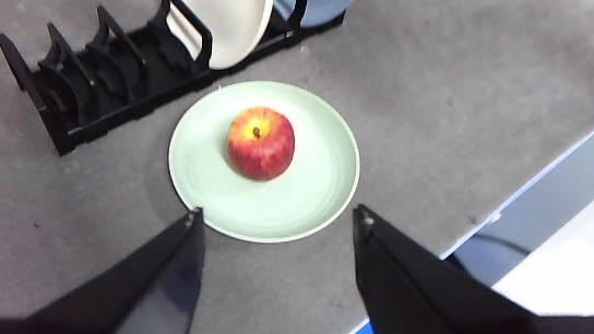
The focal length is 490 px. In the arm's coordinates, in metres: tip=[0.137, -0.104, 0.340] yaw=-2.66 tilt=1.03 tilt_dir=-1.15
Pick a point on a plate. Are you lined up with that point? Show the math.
Plate: at (316, 189)
Where the gripper would land if it went straight down: below the picture
Offset right in the picture ≈ 0.070 m
Offset up in the picture ≈ 0.211 m
Picture right, in the arm's axes = (cos(yaw), sin(yaw)) = (cos(-2.66), sin(-2.66)) = (-0.886, -0.463)
Picture up, in the arm's axes = (-sin(yaw), cos(yaw)) = (0.463, -0.886)
Move = offset right × picture right + offset up × picture up = 0.070 × (-0.886, -0.463) + 0.211 × (0.463, -0.886) = (0.036, -0.219) m
Goal = tip + move = (0.137, -0.104) + (0.036, -0.219) = (0.173, -0.323) m
Length of the move = √(0.036² + (-0.219)²) = 0.222 m
Lined up (within 0.02 m)? 0.222 ≥ 0.02, so no
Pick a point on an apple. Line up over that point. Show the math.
Apple: at (259, 142)
Where the gripper would land if it went straight down: below the picture
Offset right in the picture ≈ 0.004 m
Offset up in the picture ≈ 0.224 m
Picture right, in the arm's axes = (cos(yaw), sin(yaw)) = (cos(-2.66), sin(-2.66)) = (-0.886, -0.463)
Picture up, in the arm's axes = (-sin(yaw), cos(yaw)) = (0.463, -0.886)
Move = offset right × picture right + offset up × picture up = 0.004 × (-0.886, -0.463) + 0.224 × (0.463, -0.886) = (0.100, -0.200) m
Goal = tip + move = (0.137, -0.104) + (0.100, -0.200) = (0.237, -0.304) m
Length of the move = √(0.100² + (-0.200)²) = 0.224 m
Already lined up (within 0.02 m)? 0.224 ≥ 0.02, so no
